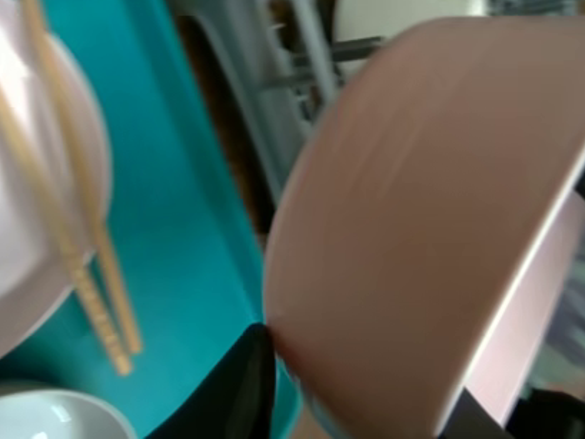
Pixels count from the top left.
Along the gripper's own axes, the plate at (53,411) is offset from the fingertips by 5.6 inches to the left, 5.3 inches down and 3.4 inches forward.
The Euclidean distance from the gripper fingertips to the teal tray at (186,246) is 8.5 inches.
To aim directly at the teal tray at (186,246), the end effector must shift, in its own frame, down.
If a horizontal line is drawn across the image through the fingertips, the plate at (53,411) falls below it.
